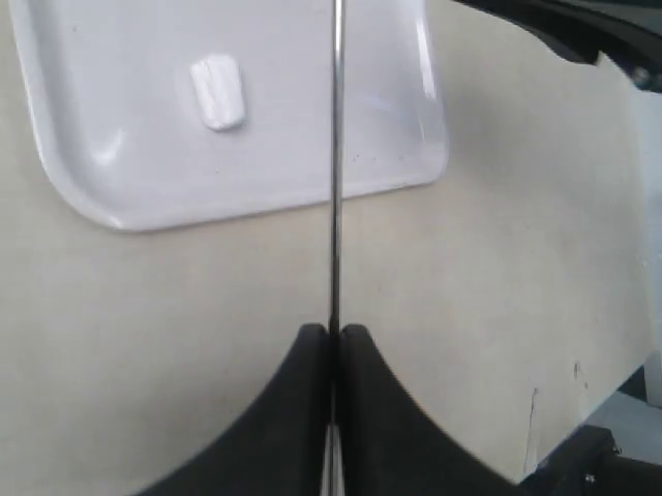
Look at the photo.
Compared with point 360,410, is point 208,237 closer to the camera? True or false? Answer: false
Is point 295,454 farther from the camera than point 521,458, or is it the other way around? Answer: point 521,458
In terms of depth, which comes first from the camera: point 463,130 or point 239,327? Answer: point 239,327
